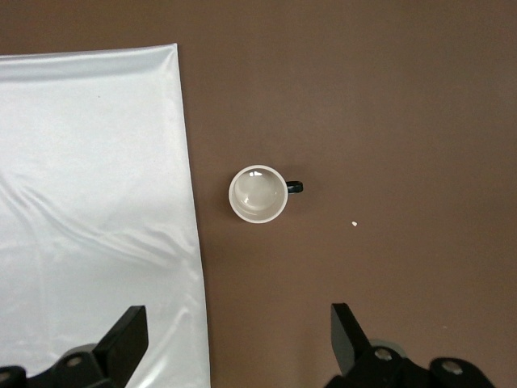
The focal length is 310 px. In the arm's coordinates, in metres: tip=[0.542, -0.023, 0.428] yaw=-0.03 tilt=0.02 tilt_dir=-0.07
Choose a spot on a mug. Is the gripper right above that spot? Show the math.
Mug: pixel (259, 191)
Going straight down, the gripper lands at: (248, 200)
Gap right in the image ~ 0.021 m
Gap up in the image ~ 0.017 m
Image right, in the arm's axes = (cos(yaw), sin(yaw)) = (cos(-0.03), sin(-0.03)) = (1.000, -0.030)
Image up, in the arm's axes = (-sin(yaw), cos(yaw)) = (0.030, 1.000)
Move = gap right * image right + gap up * image up = 0.021 * (1.000, -0.030) + 0.017 * (0.030, 1.000) = (0.022, 0.016) m
Target = tip + move = (0.542, -0.023) + (0.022, 0.016) = (0.564, -0.007) m
Length of the move = sqrt(0.022**2 + 0.016**2) = 0.027 m
Lined up (within 0.02 m)? 0.027 >= 0.02, so no
